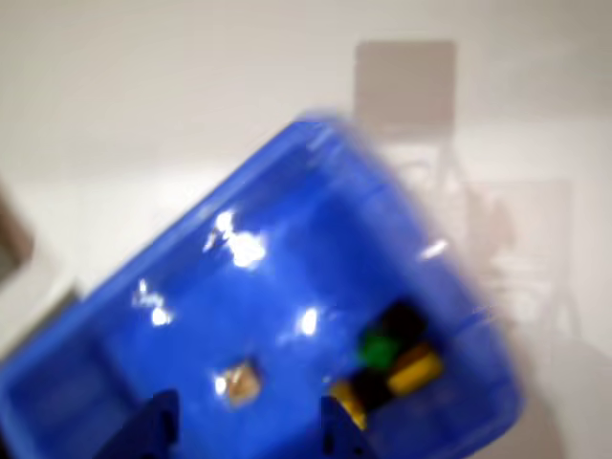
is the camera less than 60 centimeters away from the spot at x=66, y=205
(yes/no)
yes
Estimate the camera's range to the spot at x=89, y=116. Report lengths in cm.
22.9 centimeters
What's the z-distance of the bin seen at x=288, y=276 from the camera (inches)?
8.3 inches
